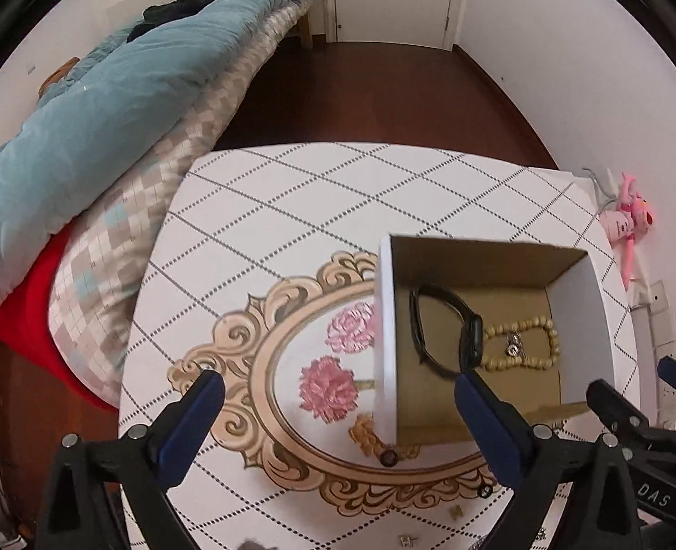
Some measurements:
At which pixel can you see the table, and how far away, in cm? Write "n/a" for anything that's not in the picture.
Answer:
x=290, y=199, 26.7 cm
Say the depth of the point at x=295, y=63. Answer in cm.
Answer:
~132.6 cm.
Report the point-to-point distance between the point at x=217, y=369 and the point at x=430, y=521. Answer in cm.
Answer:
~20.7 cm.
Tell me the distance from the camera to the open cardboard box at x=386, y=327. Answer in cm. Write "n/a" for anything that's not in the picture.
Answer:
~13.9 cm.
